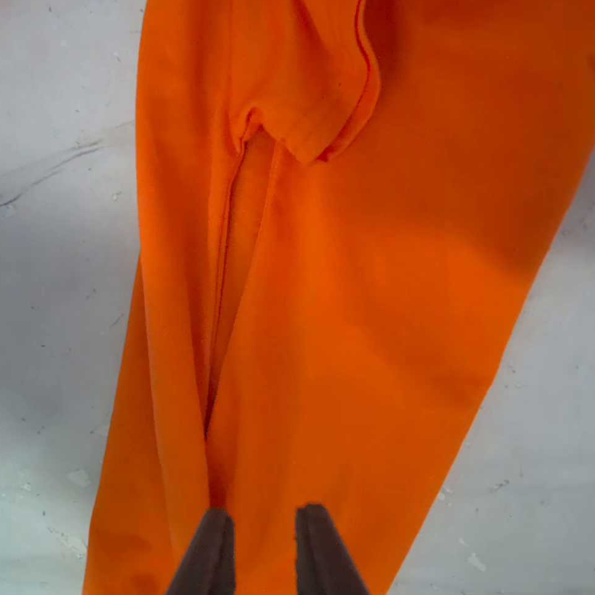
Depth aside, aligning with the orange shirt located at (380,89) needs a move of 47 millimetres right and 81 millimetres up.
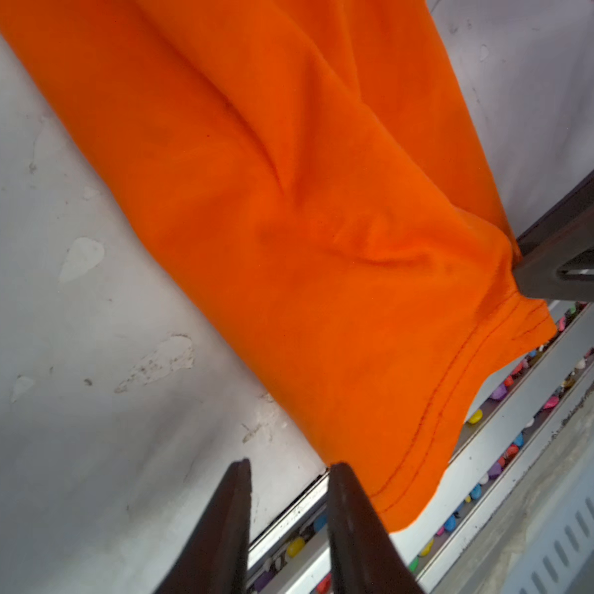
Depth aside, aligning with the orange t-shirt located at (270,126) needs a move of 9 millimetres left and 84 millimetres up.
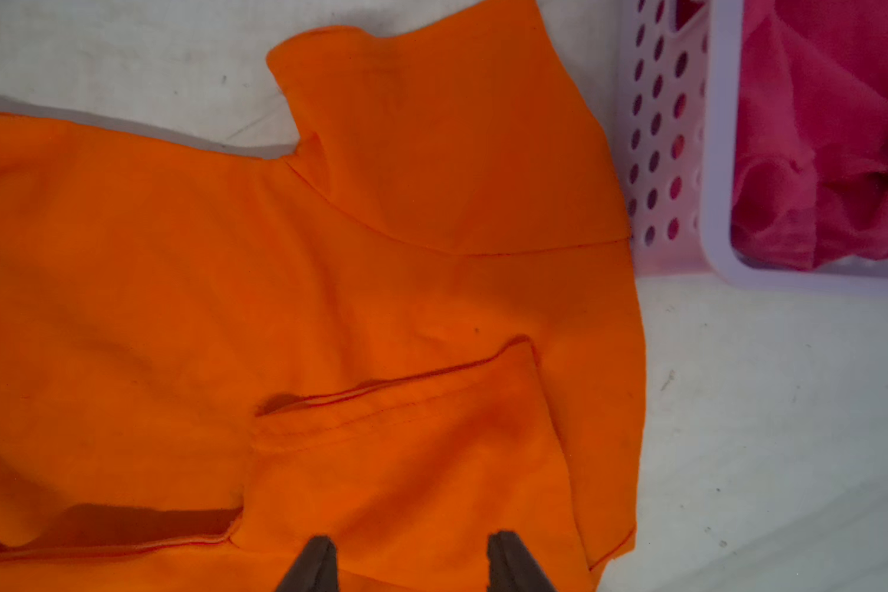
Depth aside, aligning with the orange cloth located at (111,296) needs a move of 147 millimetres left and 15 millimetres up.
